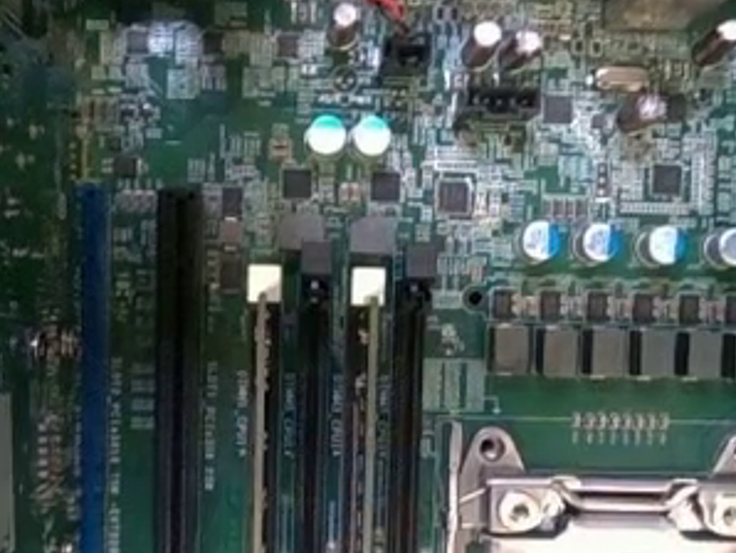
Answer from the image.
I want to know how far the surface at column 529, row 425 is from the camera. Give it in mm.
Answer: It's roughly 212 mm from the lens.
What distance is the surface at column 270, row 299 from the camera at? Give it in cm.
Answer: I'd estimate 18.8 cm.
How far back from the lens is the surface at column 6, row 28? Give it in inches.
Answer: Its depth is about 5.9 in.
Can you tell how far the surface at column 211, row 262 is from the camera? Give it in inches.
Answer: 8.2 in.
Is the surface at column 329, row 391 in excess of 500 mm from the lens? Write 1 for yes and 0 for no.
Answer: 0
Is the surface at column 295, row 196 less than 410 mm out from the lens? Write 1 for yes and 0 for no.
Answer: 1
